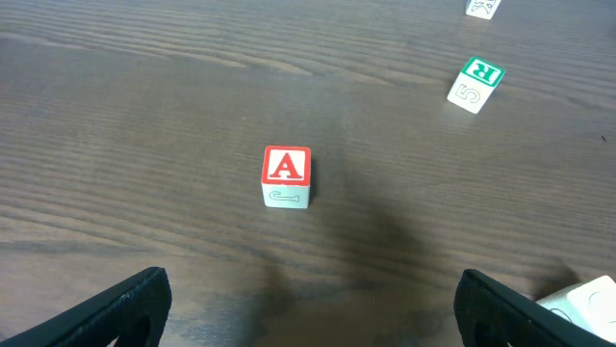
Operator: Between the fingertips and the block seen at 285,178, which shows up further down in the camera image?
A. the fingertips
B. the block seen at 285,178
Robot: A
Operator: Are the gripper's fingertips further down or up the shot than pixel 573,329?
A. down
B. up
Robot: B
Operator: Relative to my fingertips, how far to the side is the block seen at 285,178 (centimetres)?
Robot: left by 1.5 cm
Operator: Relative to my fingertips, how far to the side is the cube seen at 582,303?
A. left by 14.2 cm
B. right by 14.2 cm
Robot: B
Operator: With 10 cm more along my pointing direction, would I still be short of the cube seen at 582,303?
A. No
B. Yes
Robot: A
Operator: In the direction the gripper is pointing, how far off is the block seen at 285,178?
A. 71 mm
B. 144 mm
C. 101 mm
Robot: C
